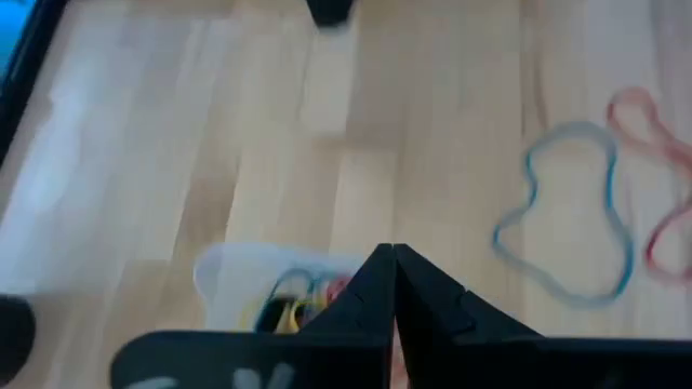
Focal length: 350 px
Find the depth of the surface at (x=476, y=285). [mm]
248
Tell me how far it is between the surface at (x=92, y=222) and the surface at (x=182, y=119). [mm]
130
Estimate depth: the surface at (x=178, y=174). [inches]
12.9
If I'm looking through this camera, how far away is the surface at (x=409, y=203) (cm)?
27.5
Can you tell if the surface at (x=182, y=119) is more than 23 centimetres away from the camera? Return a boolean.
true
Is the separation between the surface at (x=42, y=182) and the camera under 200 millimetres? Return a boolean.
false
